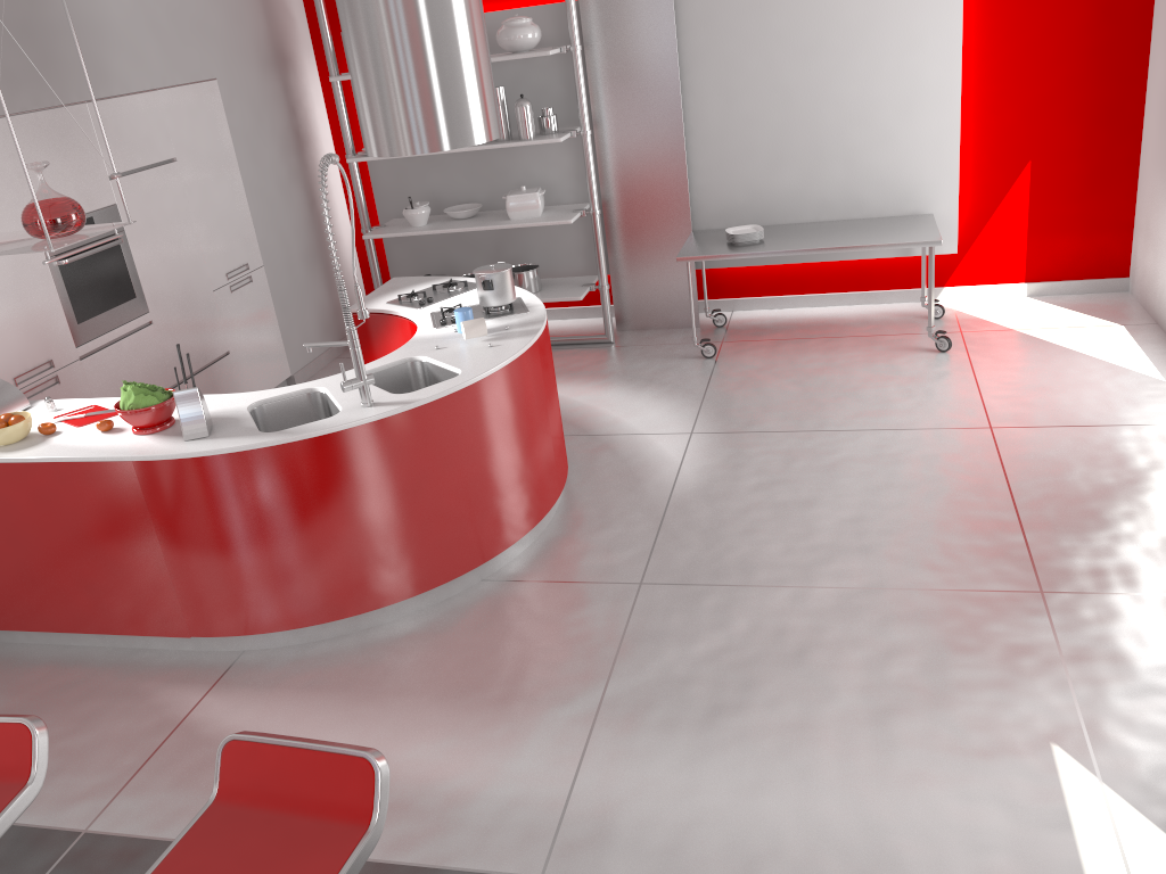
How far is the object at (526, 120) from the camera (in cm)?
637.5
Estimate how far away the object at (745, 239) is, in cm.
637.6
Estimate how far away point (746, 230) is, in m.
6.35
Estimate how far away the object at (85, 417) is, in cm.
414.0
